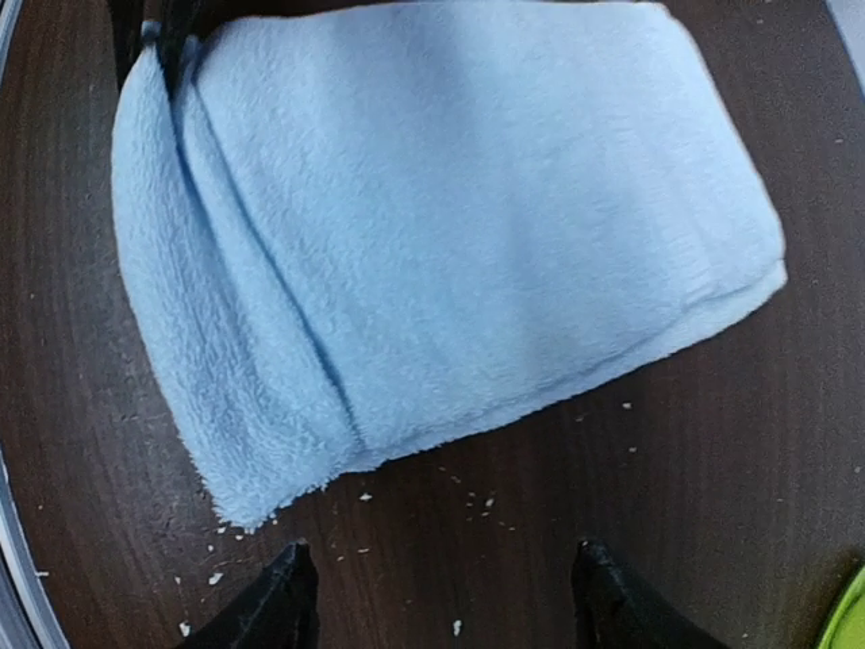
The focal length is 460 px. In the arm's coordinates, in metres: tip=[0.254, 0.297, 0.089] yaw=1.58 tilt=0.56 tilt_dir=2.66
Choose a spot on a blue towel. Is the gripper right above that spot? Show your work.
Blue towel: pixel (410, 223)
Going straight down, the gripper lands at: (388, 483)
Offset right in the picture ≈ 0.007 m
Offset up in the picture ≈ 0.094 m
Picture right, in the arm's axes = (cos(yaw), sin(yaw)) = (cos(1.58), sin(1.58)) = (-0.009, 1.000)
Picture up, in the arm's axes = (-sin(yaw), cos(yaw)) = (-1.000, -0.009)
Move = offset right × picture right + offset up × picture up = 0.007 × (-0.009, 1.000) + 0.094 × (-1.000, -0.009) = (-0.094, 0.006) m
Target = tip + move = (0.254, 0.297) + (-0.094, 0.006) = (0.160, 0.303) m
Distance to move = √((-0.094)² + 0.006²) = 0.094 m
Lined up (within 0.02 m)? 0.094 ≥ 0.02, so no
